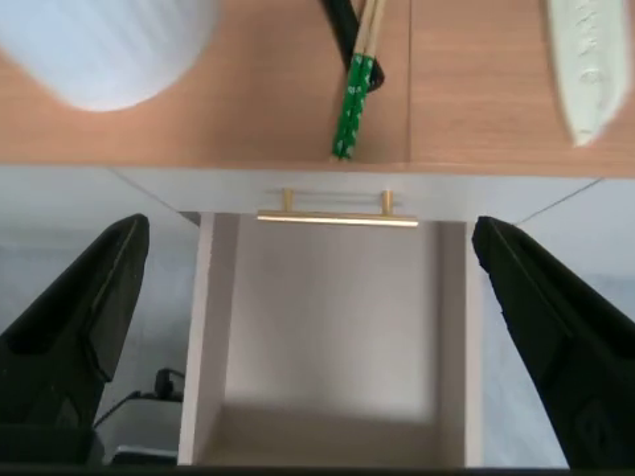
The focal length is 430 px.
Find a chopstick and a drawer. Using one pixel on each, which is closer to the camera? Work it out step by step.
Chopstick: pixel (351, 98), depth ≈ 27.9 cm
Drawer: pixel (335, 349), depth ≈ 66.1 cm
Depths: 27.9 < 66.1
Closer to the camera: chopstick
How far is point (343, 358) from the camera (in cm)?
65.7
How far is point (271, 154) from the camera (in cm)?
29.9
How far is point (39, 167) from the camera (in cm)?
36.3
